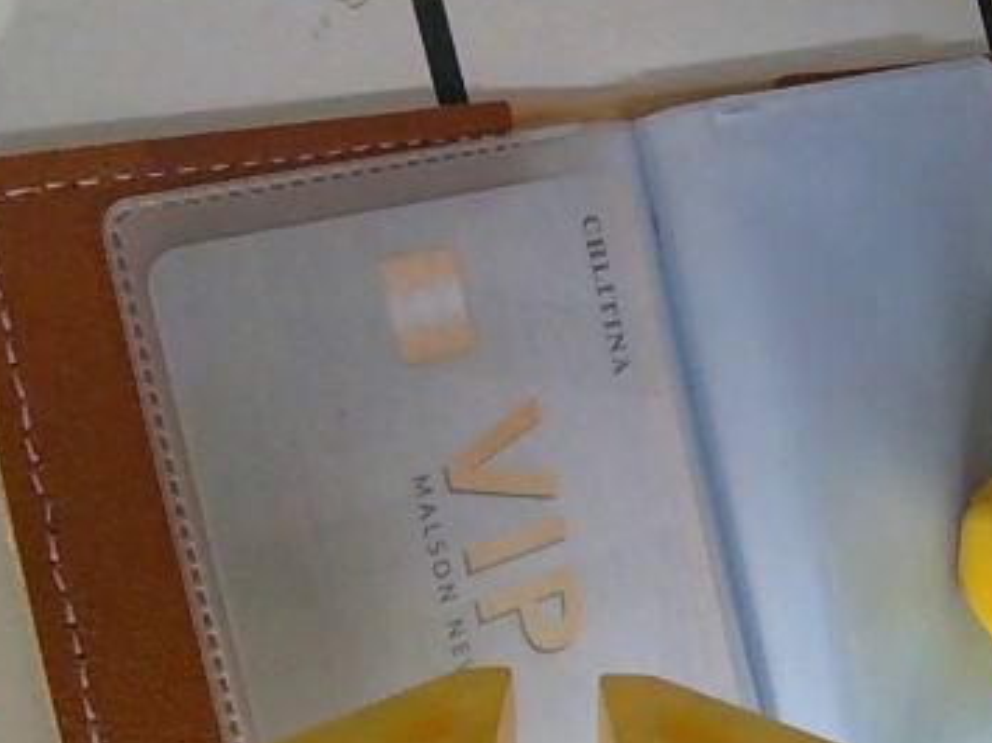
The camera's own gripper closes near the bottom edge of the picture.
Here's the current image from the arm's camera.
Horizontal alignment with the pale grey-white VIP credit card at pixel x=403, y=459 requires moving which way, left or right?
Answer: left
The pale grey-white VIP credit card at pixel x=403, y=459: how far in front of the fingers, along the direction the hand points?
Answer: 26 millimetres
